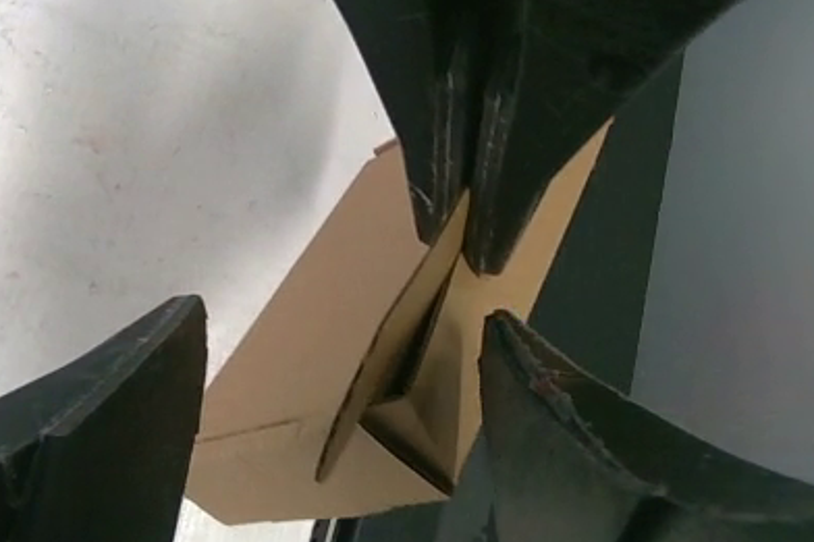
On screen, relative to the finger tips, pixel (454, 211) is higher.
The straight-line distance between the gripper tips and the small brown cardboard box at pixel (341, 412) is 0.03 m.
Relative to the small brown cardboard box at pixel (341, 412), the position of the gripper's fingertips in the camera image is higher.
